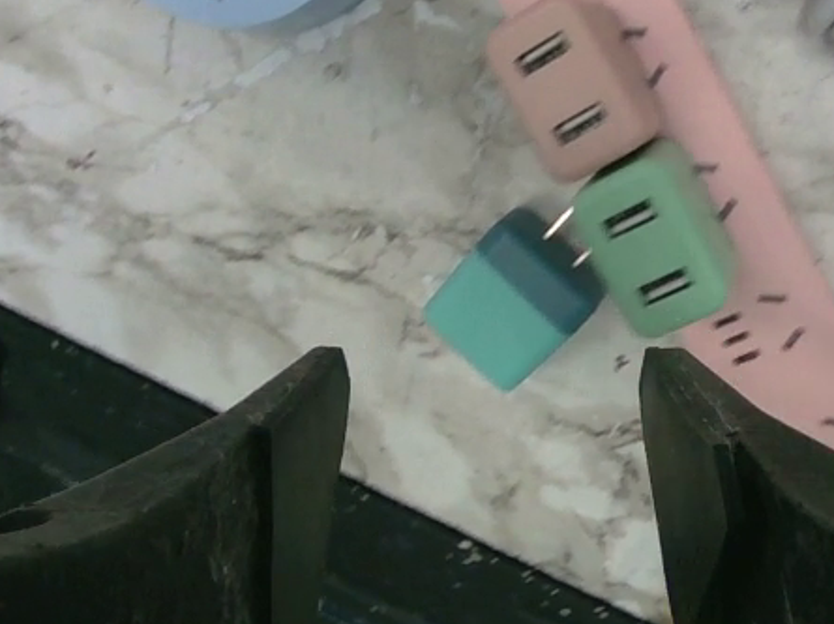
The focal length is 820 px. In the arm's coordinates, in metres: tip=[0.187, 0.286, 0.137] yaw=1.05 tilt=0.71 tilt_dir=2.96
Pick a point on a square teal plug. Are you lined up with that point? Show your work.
Square teal plug: at (647, 222)
Going straight down, the gripper lands at: (614, 239)
Error right in the picture ≈ 0.020 m
Error up in the picture ≈ 0.020 m
Picture right, in the arm's axes = (cos(yaw), sin(yaw)) = (cos(1.05), sin(1.05)) = (0.498, 0.867)
Picture up, in the arm's axes = (-sin(yaw), cos(yaw)) = (-0.867, 0.498)
Move = error right × picture right + error up × picture up = 0.020 × (0.498, 0.867) + 0.020 × (-0.867, 0.498) = (-0.007, 0.027) m
Target = tip + move = (0.187, 0.286) + (-0.007, 0.027) = (0.180, 0.313) m
Distance to move = √((-0.007)² + 0.027²) = 0.028 m
Lined up (within 0.02 m)? 0.028 ≥ 0.02, so no
